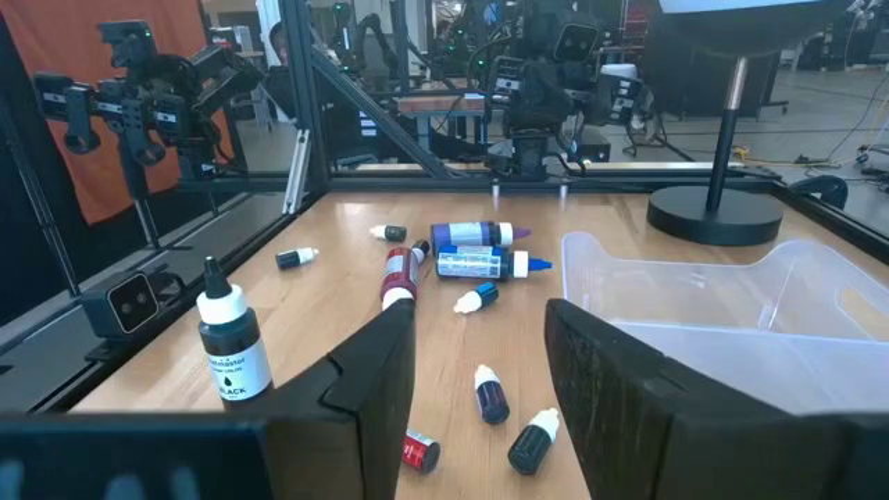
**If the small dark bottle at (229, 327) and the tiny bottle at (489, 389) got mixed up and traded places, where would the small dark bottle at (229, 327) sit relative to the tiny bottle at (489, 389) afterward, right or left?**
right

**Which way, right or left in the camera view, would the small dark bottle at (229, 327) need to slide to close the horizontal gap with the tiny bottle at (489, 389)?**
right

